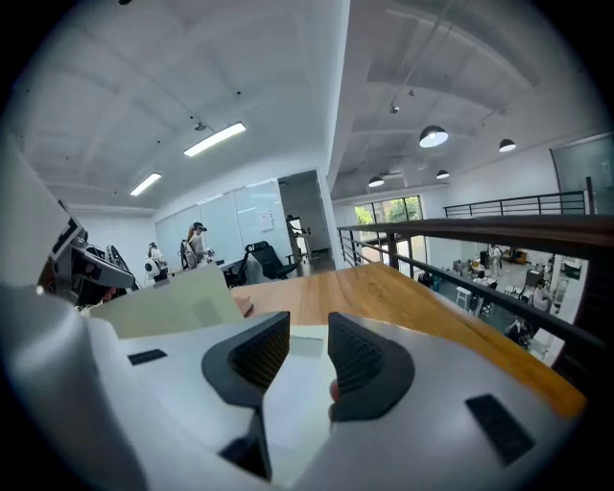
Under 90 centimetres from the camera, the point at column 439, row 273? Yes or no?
yes
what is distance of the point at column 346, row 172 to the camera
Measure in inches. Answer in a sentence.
From where the picture was taken, the point at column 346, row 172 is about 199.3 inches away.
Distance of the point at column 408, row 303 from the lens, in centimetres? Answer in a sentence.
From the viewpoint of this photo, the point at column 408, row 303 is 37.8 centimetres away.
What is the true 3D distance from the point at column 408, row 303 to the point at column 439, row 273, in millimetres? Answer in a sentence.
Going straight from the point at column 408, row 303 to the point at column 439, row 273 covers 280 millimetres.
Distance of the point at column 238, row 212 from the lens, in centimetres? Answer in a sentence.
The distance between the lens and the point at column 238, row 212 is 299.0 centimetres.
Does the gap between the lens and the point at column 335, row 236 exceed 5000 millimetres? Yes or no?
no
